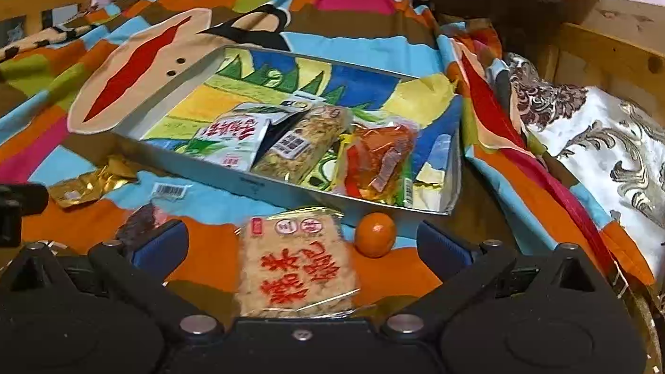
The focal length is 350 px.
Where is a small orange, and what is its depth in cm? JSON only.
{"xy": [375, 230], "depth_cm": 25.2}
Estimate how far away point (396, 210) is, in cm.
26.3
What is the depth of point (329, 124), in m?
0.372
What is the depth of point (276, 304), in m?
0.189
